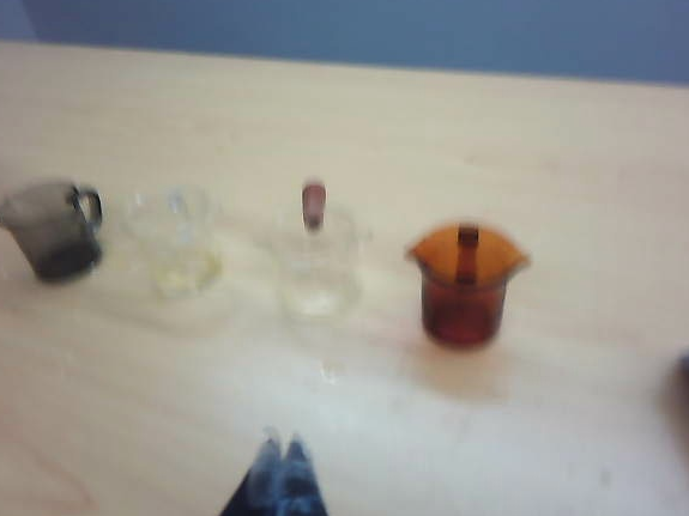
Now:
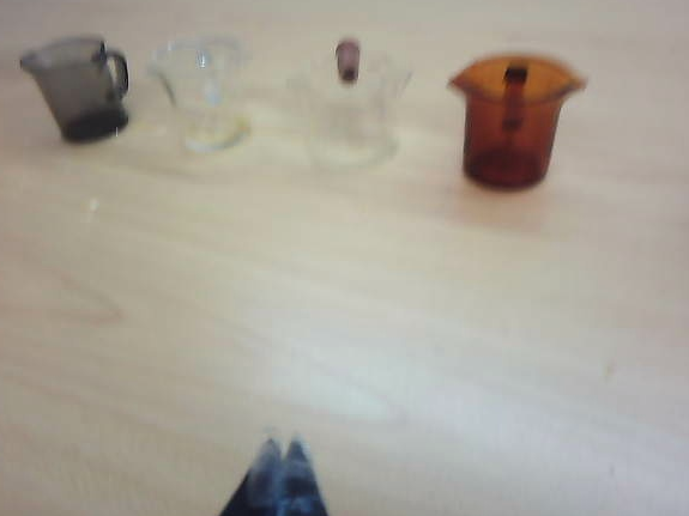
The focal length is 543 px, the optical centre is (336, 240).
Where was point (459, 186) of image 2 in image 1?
[419, 341]
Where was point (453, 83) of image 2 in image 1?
[410, 253]
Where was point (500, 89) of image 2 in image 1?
[453, 257]
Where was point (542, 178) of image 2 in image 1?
[495, 335]
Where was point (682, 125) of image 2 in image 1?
[624, 270]
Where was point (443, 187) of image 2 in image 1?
[405, 342]
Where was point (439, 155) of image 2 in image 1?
[401, 302]
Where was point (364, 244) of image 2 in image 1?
[330, 413]
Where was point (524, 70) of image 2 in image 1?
[475, 234]
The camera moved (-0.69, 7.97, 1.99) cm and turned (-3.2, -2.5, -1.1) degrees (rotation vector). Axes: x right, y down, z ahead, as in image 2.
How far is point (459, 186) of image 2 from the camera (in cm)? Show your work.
Match in image 1: (419, 341)
Lens distortion: small
Without the rotation = (419, 341) rotated by (3.2, 2.5, 1.1) degrees = (441, 312)
Parallax in y = 312 − 186 = 126 px
Pixels from centre = 312 − 240 = 72 px
Depth = (focal length × move down − pixels from centre × move ahead) ÷ parallax = (543 × 7.97 − 72 × 1.99) ÷ 126 = (4327.71 − 143.28) ÷ 126 = 4184.43 ÷ 126 = 33.2 cm
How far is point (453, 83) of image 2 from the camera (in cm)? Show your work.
Match in image 1: (410, 253)
Lens distortion: small
Without the rotation = (410, 253) rotated by (3.2, 2.5, 1.1) degrees = (434, 224)
Parallax in y = 224 − 83 = 141 px
Pixels from centre = 224 − 240 = -16 px
Depth = (focal length × move down − pixels from centre × move ahead) ÷ parallax = (543 × 7.97 − (-16) × 1.99) ÷ 141 = (4327.71 − (-31.84)) ÷ 141 = 4359.55 ÷ 141 = 30.9 cm
